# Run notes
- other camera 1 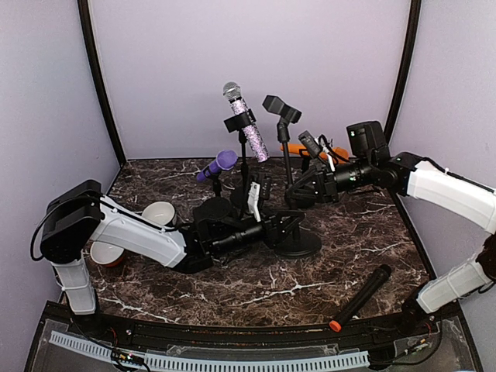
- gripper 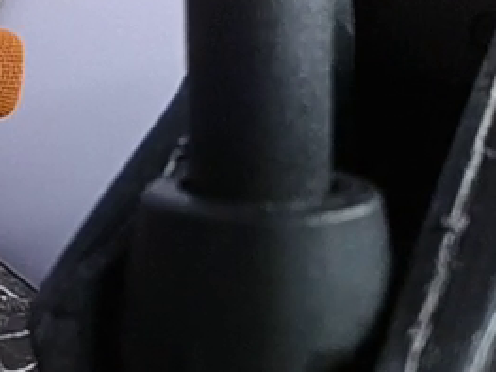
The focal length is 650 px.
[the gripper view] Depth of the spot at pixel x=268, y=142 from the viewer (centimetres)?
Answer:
4.8 cm.
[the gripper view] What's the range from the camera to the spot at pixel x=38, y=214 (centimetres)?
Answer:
69.7 cm.
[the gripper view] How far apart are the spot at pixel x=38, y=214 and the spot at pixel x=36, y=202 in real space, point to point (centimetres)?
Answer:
1.3 cm.
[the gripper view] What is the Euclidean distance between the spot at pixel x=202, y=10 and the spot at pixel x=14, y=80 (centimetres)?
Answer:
24.2 cm.
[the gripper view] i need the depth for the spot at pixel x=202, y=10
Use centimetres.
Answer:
4.8 cm.
